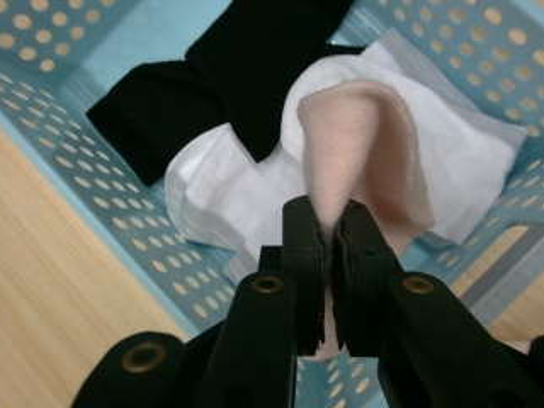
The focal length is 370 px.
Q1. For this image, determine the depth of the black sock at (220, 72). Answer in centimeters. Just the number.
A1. 23.8

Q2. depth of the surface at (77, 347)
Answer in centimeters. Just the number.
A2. 26.5

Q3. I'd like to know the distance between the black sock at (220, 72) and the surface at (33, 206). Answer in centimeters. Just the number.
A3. 16.9

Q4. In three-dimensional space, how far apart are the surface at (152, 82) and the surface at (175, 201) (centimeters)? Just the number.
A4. 8.4

